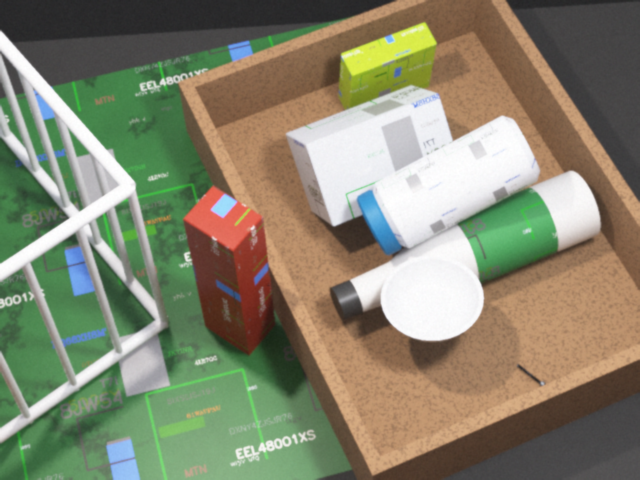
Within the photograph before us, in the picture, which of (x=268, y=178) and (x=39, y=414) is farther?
(x=268, y=178)

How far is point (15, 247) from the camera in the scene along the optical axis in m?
1.284

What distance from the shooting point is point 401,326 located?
3.833 feet

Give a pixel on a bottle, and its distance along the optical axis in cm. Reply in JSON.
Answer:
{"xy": [492, 239], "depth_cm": 120.6}

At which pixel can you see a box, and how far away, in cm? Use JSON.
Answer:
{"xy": [365, 148], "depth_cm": 122.1}

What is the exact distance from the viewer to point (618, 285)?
1246 millimetres

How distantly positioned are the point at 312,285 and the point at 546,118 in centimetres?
25.7

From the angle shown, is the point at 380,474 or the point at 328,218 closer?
the point at 380,474

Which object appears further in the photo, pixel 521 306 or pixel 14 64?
pixel 521 306

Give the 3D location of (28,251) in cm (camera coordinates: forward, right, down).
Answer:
(102.3, -20.4, 0.8)

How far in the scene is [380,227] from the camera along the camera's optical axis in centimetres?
117.6

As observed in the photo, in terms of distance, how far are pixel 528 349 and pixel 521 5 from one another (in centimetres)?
144.2

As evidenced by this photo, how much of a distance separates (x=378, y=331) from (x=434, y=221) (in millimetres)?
114

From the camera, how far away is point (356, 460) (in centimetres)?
113.5

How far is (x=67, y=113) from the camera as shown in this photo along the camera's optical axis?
1.081 m

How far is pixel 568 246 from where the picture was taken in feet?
4.068

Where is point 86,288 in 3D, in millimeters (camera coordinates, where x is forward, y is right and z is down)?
(1261, -201, 42)

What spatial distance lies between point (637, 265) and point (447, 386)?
0.626 feet

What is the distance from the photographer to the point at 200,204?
1092mm
